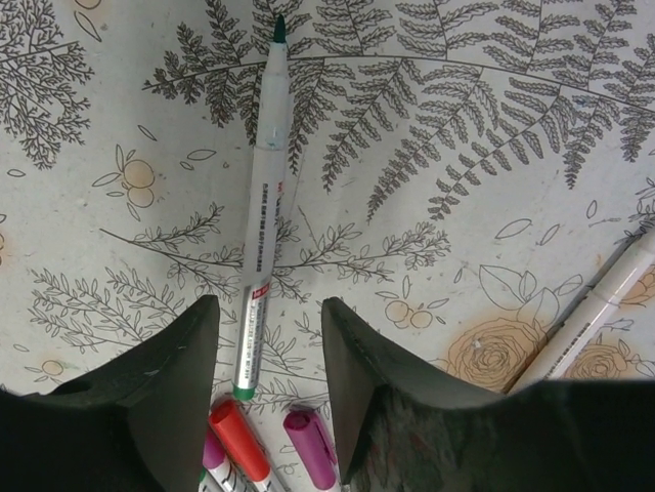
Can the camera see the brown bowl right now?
Nope
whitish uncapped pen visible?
Yep
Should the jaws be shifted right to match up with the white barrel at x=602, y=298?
Yep
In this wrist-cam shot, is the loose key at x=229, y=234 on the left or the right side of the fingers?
No loose key in view
